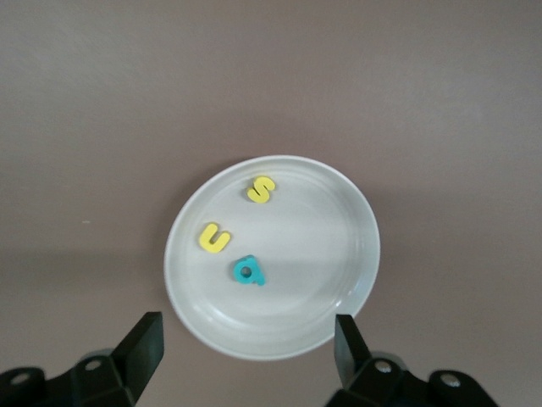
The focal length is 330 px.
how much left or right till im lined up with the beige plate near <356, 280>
Right 96mm.

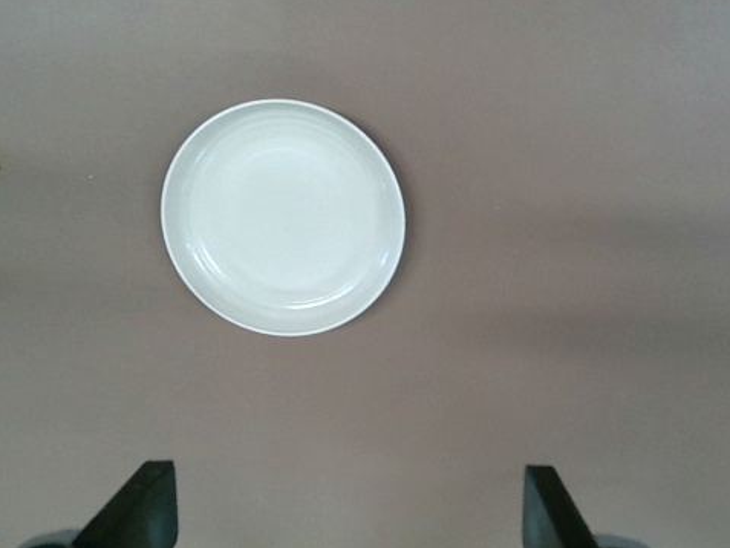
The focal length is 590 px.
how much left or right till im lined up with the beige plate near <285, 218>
Left 78mm.

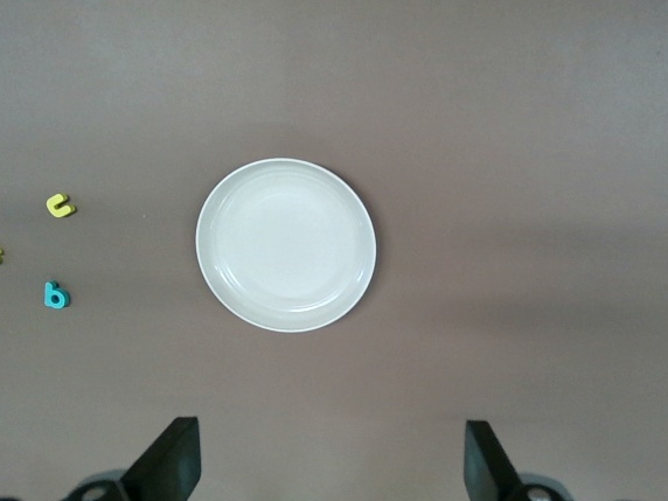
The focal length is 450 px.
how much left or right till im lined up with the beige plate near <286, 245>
Left 77mm.

